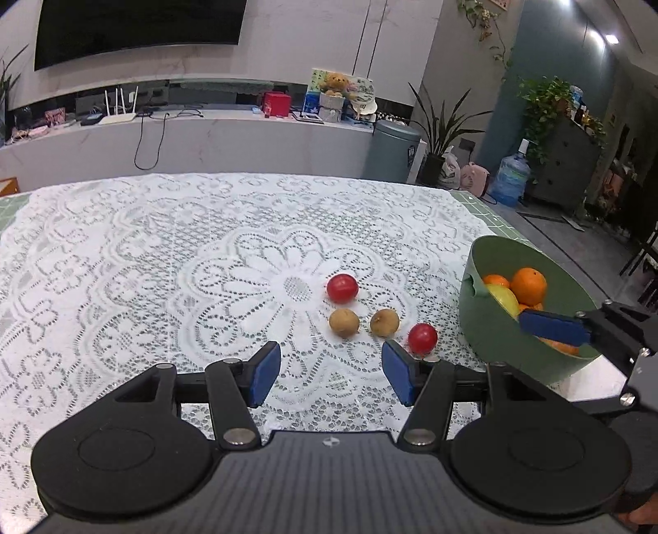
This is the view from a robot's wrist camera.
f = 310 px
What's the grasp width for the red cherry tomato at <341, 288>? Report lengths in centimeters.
3.1 centimeters
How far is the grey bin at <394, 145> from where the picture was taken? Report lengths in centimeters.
145.4 centimeters
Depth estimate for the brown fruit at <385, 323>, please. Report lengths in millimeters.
278 millimeters
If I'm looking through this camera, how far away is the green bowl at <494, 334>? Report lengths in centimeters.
24.3 centimeters
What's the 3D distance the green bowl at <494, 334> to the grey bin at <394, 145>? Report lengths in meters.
1.417 meters
